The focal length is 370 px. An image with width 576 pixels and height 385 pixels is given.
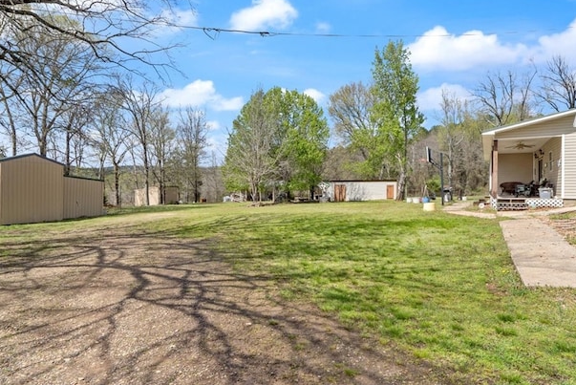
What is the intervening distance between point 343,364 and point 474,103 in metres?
34.0

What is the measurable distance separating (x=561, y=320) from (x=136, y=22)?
726 cm

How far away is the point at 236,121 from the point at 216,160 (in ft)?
35.9

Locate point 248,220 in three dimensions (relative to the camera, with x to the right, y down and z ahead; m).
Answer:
(-1.22, 0.86, 11.46)

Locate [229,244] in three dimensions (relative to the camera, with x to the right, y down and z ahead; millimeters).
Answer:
(-1078, 953, 6812)

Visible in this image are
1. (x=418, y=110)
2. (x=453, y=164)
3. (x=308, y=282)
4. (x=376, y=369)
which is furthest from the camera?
(x=453, y=164)

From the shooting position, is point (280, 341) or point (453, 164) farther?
point (453, 164)

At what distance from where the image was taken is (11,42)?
639 centimetres

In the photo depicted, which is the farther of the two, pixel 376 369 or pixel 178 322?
pixel 178 322

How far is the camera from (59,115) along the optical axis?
7.01 m

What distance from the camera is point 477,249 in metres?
6.04

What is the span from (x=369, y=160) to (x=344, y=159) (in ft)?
19.6

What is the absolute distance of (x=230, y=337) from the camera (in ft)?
9.24

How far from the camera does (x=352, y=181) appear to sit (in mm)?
29623

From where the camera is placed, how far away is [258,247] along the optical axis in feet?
21.2

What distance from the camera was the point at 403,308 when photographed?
342 centimetres

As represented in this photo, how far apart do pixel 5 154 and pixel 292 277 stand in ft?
43.3

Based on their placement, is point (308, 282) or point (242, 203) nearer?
point (308, 282)

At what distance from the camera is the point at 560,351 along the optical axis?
251 cm

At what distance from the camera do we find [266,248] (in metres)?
6.37

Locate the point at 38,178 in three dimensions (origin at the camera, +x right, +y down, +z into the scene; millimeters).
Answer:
(-8796, -507, 13041)

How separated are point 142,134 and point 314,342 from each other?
3057 centimetres

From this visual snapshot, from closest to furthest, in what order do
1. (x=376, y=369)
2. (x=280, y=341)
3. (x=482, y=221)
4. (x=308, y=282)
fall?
(x=376, y=369) < (x=280, y=341) < (x=308, y=282) < (x=482, y=221)
